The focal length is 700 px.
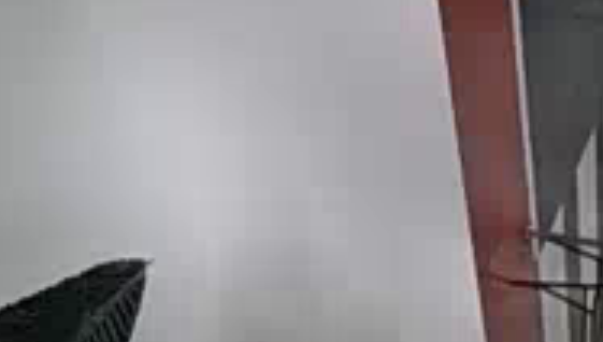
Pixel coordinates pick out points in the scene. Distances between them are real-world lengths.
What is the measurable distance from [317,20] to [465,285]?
1.233 feet

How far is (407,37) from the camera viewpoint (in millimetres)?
569

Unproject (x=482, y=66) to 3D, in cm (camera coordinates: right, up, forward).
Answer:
(77.5, 44.8, 290.0)

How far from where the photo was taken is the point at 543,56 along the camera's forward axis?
3.676 metres

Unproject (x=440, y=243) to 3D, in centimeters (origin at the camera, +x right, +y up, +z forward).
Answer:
(13.6, -7.0, 67.5)

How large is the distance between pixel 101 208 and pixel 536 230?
376.5 cm

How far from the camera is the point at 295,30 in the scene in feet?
1.566

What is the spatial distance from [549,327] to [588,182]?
1197mm

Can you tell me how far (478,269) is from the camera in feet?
10.405

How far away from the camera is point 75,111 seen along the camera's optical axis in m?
0.381

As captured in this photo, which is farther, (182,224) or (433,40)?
(433,40)

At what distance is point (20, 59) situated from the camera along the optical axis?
0.354 metres

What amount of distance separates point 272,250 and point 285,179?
0.163 feet

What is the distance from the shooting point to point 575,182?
4.702 m

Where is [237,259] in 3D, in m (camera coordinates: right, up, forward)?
(-0.040, -0.057, 0.480)

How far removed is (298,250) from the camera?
0.522 meters

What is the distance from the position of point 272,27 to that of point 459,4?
7.610 ft

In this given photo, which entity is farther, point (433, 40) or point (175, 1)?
point (433, 40)

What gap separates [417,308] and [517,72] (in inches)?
115.10

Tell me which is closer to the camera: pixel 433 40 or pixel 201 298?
pixel 201 298

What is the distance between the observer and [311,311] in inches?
21.37
